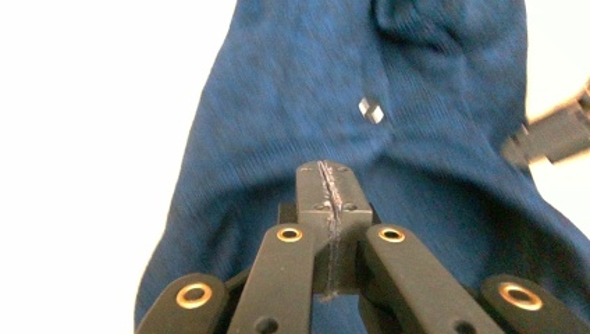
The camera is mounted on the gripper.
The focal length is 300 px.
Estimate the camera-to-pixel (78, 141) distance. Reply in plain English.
It's roughly 15.7 cm from the lens.

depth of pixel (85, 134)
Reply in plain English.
The depth is 15.8 cm.

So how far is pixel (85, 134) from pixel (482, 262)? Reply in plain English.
~22.2 cm

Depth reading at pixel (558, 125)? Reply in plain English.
I'd estimate 14.8 cm.

